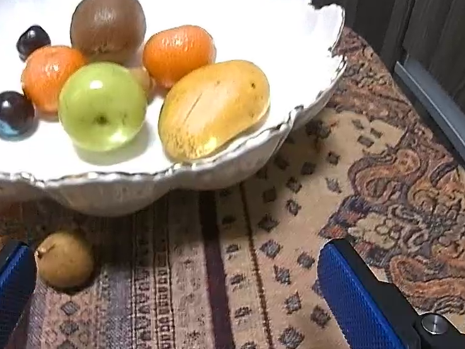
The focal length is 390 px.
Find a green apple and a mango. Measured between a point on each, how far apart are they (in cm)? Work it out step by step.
Green apple: pixel (101, 102), depth ≈ 19.2 cm
Mango: pixel (217, 102), depth ≈ 19.7 cm
Offset across the image ≈ 5.8 cm
Depth offset = 19.7 - 19.2 = 0.5 cm
Total distance = √(offset across the image² + depth offset²) = √(5.8² + 0.5²) = 5.8 cm
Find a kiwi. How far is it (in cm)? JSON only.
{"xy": [108, 20], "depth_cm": 25.0}
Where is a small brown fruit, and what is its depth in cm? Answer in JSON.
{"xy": [63, 256], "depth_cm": 15.3}
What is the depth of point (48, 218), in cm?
19.2
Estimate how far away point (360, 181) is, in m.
0.201
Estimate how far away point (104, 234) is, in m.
0.185
